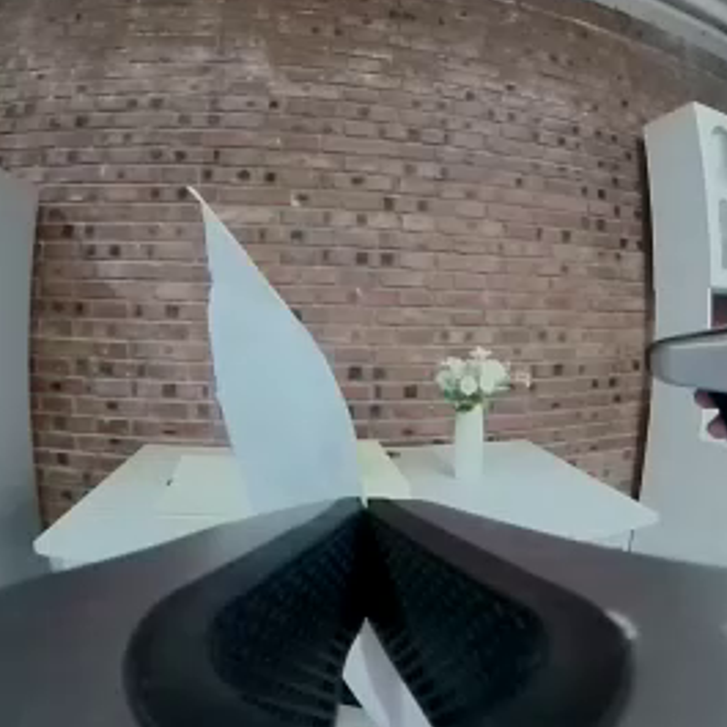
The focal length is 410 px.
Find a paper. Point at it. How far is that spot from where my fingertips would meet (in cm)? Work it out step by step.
Where the fingertips would meet: pixel (400, 494), depth ≈ 11.0 cm
Paper: pixel (289, 429), depth ≈ 12.8 cm
Ahead = object depth - fingertip depth = 12.8 - 11.0 = 1.8 cm
Right of the fingertips ≈ -3.4 cm
Down from the fingertips ≈ -1.3 cm
Total distance = √(ahead² + right² + down²) = √(1.8² + (-3.4)² + (-1.3)²) = 4.1 cm
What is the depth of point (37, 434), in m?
1.060
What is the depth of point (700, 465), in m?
1.164
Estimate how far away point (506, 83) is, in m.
1.369
